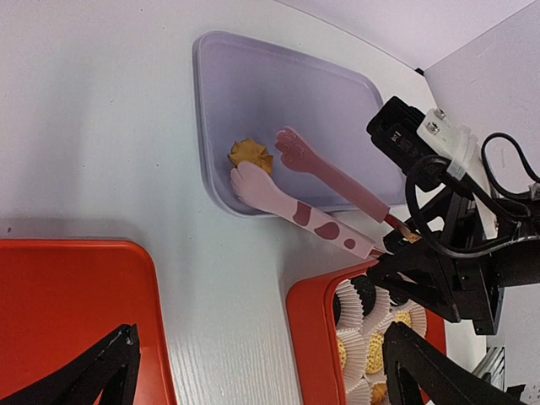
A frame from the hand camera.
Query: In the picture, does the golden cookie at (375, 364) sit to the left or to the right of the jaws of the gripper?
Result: right
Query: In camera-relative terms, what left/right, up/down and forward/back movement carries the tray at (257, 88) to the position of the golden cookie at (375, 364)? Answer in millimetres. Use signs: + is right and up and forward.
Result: [+128, -305, -52]
